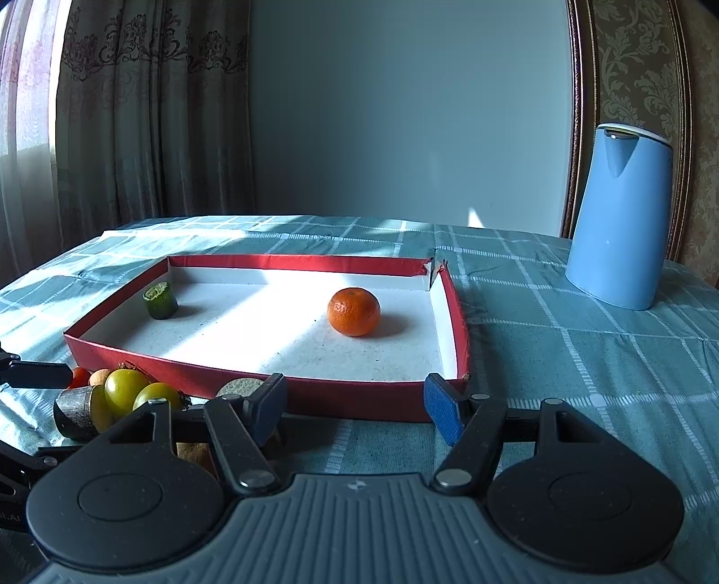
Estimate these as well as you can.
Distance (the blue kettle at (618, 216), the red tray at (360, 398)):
14.9 inches
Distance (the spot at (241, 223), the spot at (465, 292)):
18.3 inches
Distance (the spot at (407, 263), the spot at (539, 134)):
32.5 inches
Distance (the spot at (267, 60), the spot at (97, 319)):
51.8 inches
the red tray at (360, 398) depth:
7.2 inches
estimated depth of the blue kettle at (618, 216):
12.2 inches
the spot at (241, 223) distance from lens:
24.7 inches
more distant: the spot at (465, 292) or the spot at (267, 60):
the spot at (267, 60)
